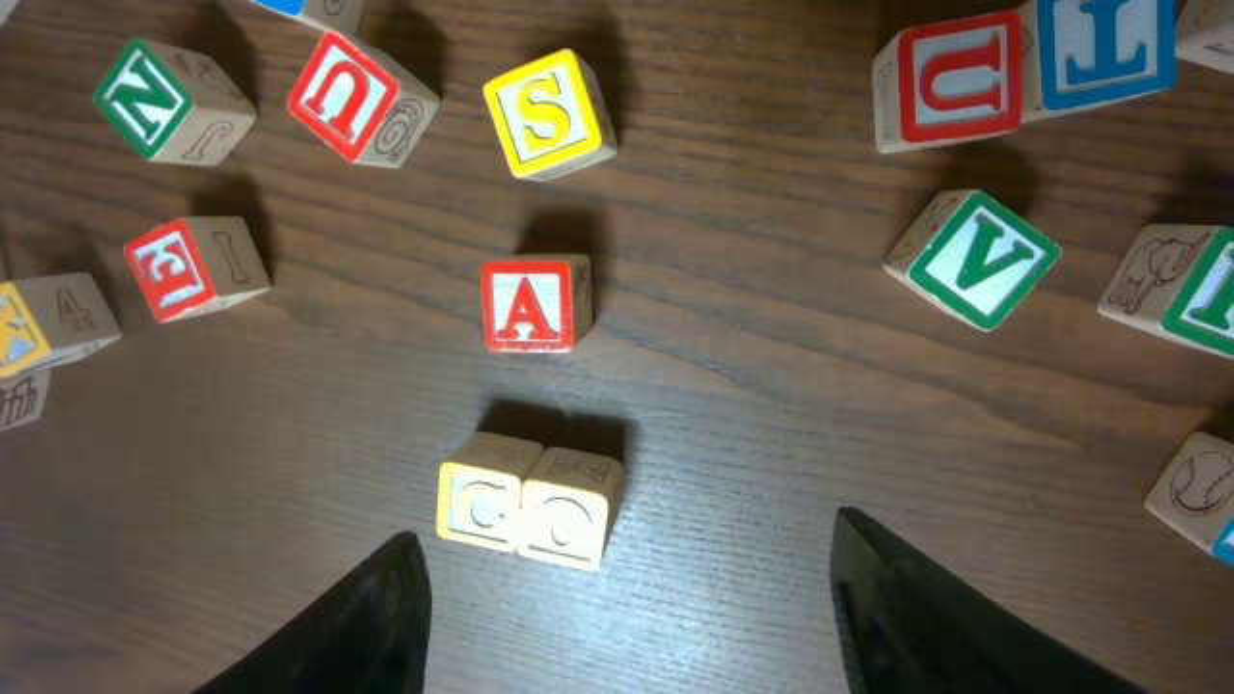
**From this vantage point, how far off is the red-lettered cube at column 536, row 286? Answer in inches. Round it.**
8

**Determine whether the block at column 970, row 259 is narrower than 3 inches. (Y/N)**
Y.

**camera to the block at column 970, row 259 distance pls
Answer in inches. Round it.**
7

